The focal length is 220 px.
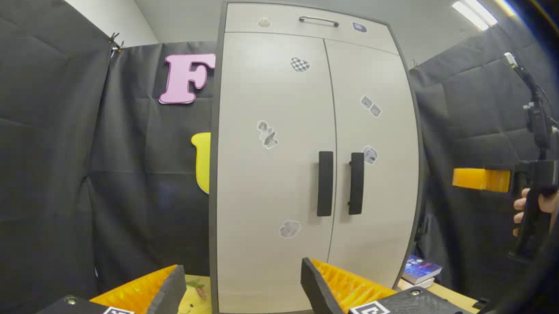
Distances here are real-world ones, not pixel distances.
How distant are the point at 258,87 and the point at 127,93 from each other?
85.8cm

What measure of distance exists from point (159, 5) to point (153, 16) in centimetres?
27.7

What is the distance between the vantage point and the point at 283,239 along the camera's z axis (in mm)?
463

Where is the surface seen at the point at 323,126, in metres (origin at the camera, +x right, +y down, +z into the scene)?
(0.102, -0.078, 0.496)

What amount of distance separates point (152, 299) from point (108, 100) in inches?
45.41

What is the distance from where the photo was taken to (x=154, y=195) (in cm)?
88.0

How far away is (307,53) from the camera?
1.654 feet

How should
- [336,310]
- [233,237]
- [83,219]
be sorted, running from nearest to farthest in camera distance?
[336,310] → [233,237] → [83,219]

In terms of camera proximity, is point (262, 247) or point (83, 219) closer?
point (262, 247)

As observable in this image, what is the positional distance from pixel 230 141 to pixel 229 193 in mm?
127

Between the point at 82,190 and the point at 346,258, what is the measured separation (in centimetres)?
108.3

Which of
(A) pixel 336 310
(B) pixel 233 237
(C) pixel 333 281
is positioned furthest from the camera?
(B) pixel 233 237

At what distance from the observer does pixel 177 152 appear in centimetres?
93.4

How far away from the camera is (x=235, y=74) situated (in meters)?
0.469

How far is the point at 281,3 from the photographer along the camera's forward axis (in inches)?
20.14

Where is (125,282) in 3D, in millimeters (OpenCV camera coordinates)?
(-774, 780, 760)

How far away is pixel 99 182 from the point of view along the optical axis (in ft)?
2.569

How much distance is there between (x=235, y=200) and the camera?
1.485 feet

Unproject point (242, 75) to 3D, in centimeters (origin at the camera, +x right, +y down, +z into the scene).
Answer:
(-7.9, -21.5, 47.2)

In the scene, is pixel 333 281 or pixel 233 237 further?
pixel 233 237

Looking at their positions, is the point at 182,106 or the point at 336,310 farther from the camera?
the point at 182,106

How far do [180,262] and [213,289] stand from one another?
60.0 centimetres

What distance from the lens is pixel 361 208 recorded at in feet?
1.509
